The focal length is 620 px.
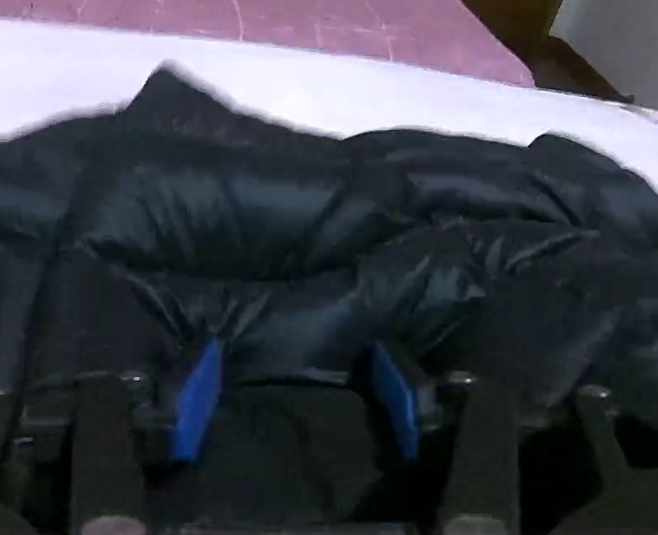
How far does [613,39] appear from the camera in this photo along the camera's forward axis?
2.902 metres

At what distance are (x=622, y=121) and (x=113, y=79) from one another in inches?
15.82

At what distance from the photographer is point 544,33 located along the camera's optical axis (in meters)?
3.193

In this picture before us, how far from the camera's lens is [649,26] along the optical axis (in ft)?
8.674

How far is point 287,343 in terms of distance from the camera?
0.464 feet

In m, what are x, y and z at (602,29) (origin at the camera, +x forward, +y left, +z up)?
(2.968, -1.530, 1.278)

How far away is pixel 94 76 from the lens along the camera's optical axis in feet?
0.951

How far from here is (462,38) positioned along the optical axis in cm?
125.5

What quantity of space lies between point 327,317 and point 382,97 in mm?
254

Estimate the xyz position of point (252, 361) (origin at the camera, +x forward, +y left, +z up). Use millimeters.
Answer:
(140, 18, -22)

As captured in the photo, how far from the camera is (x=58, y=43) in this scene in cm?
30.2

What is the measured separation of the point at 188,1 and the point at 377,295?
3.487 feet

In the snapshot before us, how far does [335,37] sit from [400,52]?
0.414 ft

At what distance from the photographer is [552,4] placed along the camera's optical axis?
307.1 centimetres

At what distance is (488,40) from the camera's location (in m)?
1.296

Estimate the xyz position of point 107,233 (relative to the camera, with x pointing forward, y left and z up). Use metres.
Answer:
(0.147, 0.056, 0.008)
